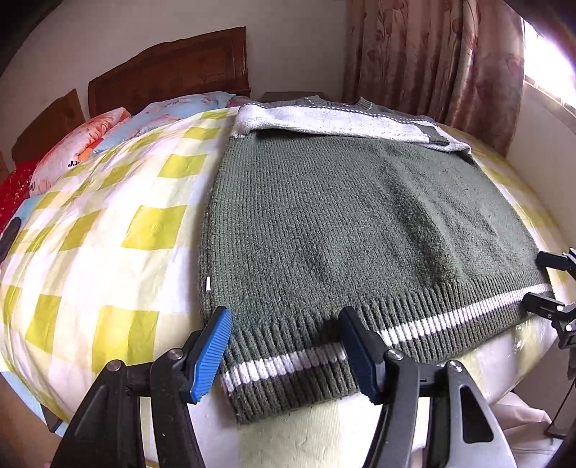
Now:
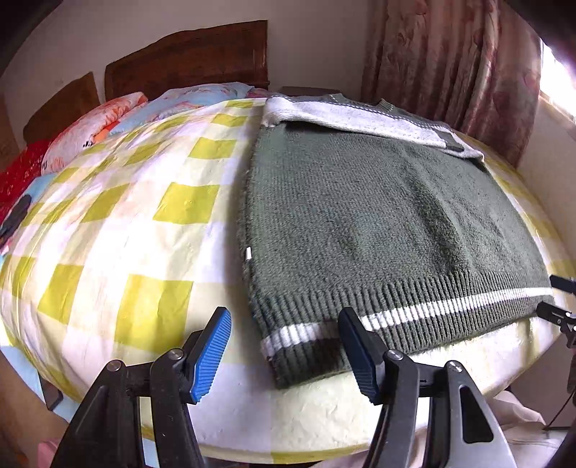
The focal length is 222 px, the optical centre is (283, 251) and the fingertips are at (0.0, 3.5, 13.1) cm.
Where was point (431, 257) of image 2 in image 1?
[414, 269]
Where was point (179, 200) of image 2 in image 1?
[147, 224]
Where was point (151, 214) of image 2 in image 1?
[120, 241]
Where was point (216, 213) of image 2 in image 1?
[182, 236]
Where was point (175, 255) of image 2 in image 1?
[142, 284]
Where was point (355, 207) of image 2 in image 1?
[325, 220]
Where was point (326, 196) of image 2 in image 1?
[294, 209]
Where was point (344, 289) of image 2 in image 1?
[311, 315]
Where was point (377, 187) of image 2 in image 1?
[352, 193]
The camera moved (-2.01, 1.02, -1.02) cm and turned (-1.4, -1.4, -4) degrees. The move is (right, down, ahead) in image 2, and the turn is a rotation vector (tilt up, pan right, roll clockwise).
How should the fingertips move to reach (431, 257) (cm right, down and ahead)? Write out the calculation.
Match in image 1: (414, 269)
Lens distortion: too large to triangulate
Depth ≈ 13.8 cm
Right of the camera ≈ 11.0 cm
Down from the camera ≈ 0.4 cm
From the fingertips = (right, down, depth) − fingertips = (11.0, 0.4, 13.8) − (0.0, 3.5, 13.1) = (11.0, -3.1, 0.7) cm
If I closed now, would that point be between the fingertips? no
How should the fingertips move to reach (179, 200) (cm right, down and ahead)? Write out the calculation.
Match in image 1: (147, 224)
Lens distortion: too large to triangulate
Depth ≈ 18.1 cm
Right of the camera ≈ -9.4 cm
Down from the camera ≈ -4.6 cm
From the fingertips = (right, down, depth) − fingertips = (-9.4, -4.6, 18.1) − (0.0, 3.5, 13.1) = (-9.4, -8.1, 5.0) cm
If I closed now, would that point be between the fingertips? no
